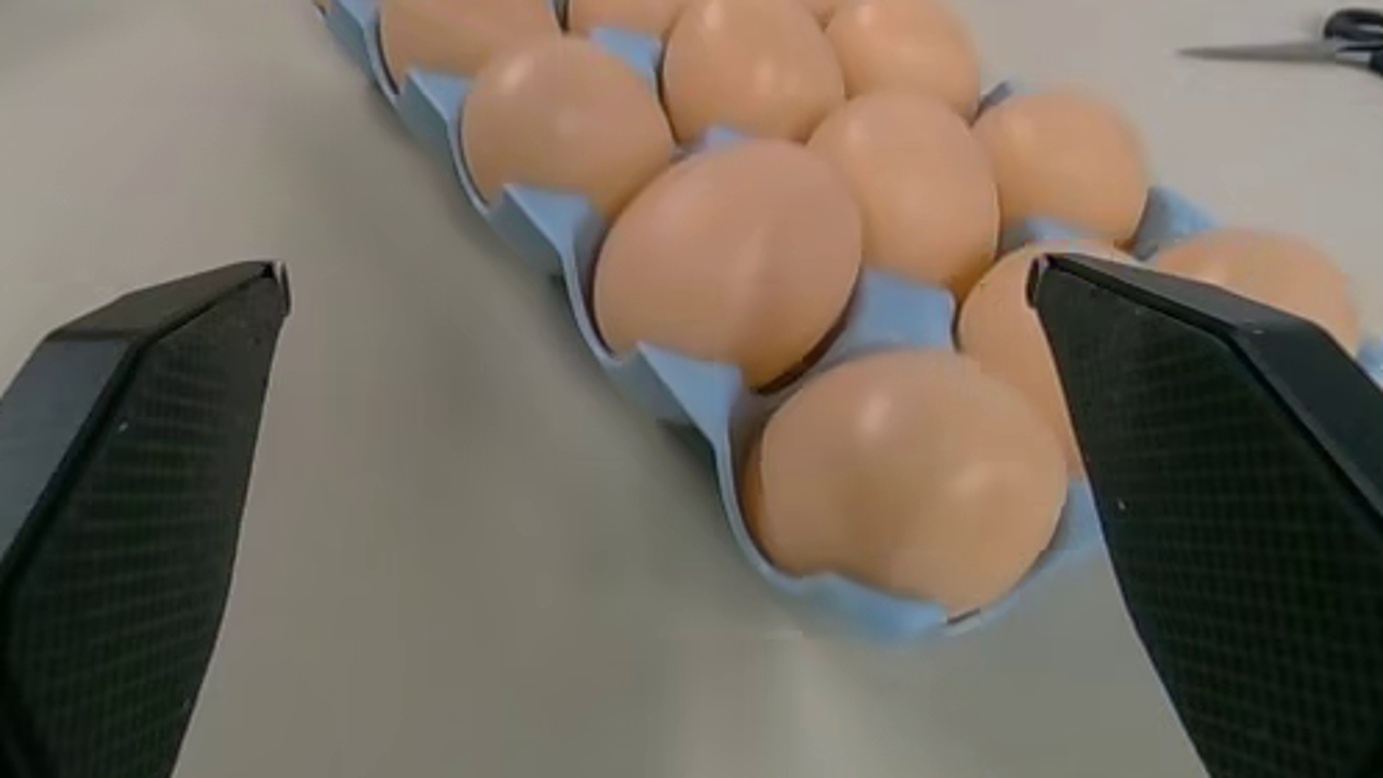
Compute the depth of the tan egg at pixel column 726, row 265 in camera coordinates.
about 19.0 centimeters
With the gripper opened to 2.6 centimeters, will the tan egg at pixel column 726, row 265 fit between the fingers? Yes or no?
no
